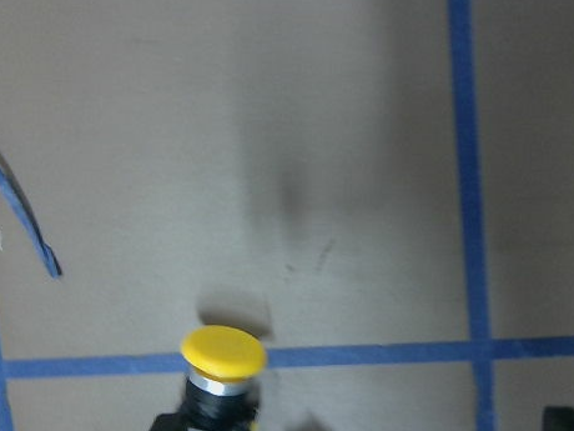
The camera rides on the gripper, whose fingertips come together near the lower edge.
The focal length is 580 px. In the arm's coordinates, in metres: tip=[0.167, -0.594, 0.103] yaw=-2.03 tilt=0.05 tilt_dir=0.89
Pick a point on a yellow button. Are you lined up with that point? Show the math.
Yellow button: at (227, 356)
Going straight down, the gripper lands at: (355, 311)
Gap right in the image ≈ -0.056 m
Gap up in the image ≈ -0.012 m
Image right, in the arm's axes = (cos(yaw), sin(yaw)) = (cos(-2.03), sin(-2.03)) = (-0.443, -0.896)
Image up, in the arm's axes = (-sin(yaw), cos(yaw)) = (0.896, -0.443)
Move = gap right × image right + gap up × image up = -0.056 × (-0.443, -0.896) + (-0.012) × (0.896, -0.443) = (0.014, 0.055) m
New position = tip + move = (0.167, -0.594) + (0.014, 0.055) = (0.181, -0.539) m
Length of the move = √(0.014² + 0.055²) = 0.057 m
Lined up (within 0.02 m)? 0.057 ≥ 0.02, so no
